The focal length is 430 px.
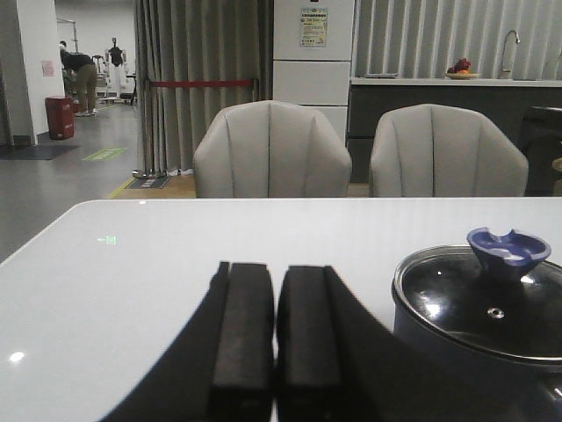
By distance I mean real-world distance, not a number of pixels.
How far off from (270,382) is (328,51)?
2865 mm

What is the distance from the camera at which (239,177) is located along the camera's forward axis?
1278mm

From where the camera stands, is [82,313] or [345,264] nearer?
[82,313]

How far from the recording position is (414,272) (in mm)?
400

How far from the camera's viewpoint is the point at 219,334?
0.082 meters

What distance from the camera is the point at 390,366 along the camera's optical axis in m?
0.069

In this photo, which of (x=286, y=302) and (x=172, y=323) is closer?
(x=286, y=302)

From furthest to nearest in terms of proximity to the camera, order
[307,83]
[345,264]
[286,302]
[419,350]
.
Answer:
[307,83], [345,264], [419,350], [286,302]

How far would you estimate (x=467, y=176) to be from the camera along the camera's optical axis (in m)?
1.304

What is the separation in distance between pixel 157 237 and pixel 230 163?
591 millimetres

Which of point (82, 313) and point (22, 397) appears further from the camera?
point (82, 313)

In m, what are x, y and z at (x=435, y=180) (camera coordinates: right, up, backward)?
(0.472, 0.033, -1.330)

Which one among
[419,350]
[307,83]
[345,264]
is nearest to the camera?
[419,350]

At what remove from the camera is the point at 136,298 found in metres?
0.515

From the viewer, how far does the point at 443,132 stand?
1.326m

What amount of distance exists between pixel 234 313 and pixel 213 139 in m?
1.156

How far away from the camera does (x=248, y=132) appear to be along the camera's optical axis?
4.225 feet

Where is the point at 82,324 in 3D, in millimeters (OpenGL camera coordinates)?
(-213, -142, -462)

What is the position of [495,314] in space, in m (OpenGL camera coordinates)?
(0.159, -0.091, -0.324)

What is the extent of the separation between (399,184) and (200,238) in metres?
0.770

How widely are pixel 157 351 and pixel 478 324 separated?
0.291 m

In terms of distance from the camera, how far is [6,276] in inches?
21.55

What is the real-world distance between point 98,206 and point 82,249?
21.8cm
